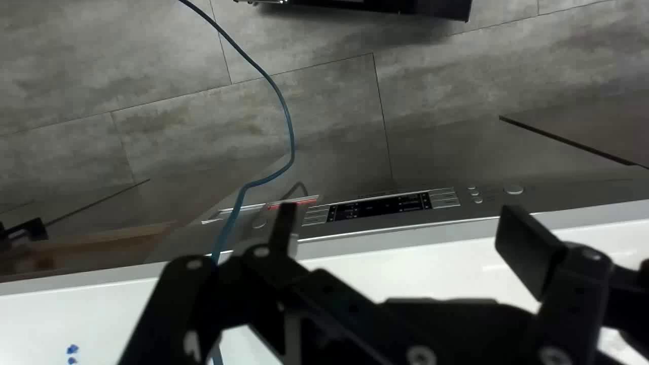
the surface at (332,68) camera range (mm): 1148
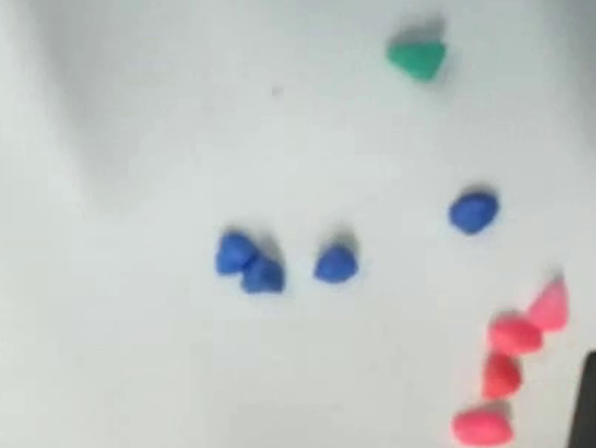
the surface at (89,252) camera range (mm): 207
